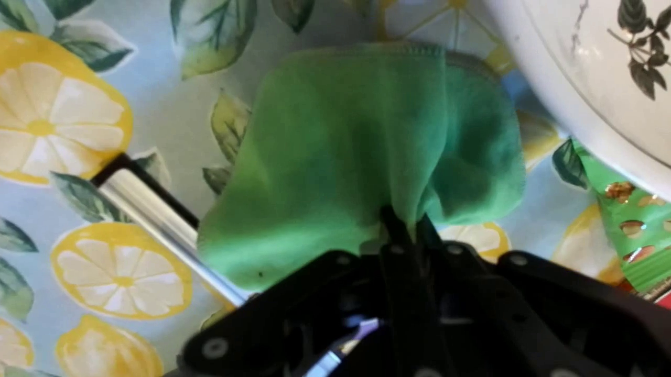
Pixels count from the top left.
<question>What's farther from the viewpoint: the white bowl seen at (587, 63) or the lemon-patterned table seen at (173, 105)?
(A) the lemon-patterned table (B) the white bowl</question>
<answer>A</answer>
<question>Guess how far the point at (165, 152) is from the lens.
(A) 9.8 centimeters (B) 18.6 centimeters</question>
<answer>B</answer>
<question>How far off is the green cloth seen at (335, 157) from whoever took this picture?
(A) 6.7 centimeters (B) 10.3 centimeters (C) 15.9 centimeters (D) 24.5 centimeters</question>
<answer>C</answer>
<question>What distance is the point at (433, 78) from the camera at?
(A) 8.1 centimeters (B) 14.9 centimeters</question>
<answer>B</answer>
